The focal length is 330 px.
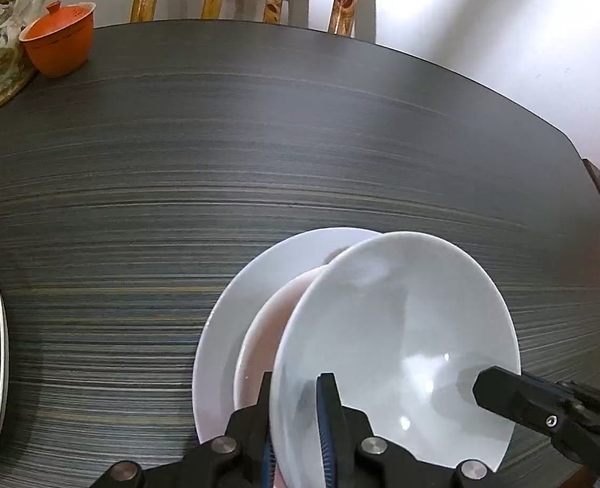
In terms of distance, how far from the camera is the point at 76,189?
0.20 metres

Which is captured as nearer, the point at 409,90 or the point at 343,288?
the point at 343,288

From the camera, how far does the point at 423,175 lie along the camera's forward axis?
28.5 cm

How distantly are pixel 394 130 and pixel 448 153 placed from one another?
2.59 inches

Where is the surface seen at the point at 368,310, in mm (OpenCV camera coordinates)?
(28, 27, 127)

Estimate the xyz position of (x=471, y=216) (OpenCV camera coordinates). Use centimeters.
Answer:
(16.2, -3.1, 27.9)

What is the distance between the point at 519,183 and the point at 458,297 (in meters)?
0.32

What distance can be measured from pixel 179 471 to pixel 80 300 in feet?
0.49

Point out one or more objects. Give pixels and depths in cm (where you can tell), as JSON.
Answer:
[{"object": "orange lidded cup", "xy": [58, 41]}, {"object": "dark striped worktop", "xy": [208, 161], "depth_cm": 23.2}, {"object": "white plate", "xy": [249, 299], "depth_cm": 13.0}]

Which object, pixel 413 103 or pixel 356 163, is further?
pixel 413 103

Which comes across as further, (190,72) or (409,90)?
(409,90)

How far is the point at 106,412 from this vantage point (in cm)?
13.8

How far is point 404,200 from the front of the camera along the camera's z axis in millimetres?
262

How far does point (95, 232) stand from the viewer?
18.5cm

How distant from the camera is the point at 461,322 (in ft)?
0.43

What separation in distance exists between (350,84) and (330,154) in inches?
5.01

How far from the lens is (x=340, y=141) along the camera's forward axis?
0.28 m

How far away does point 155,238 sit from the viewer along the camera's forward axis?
0.19 m
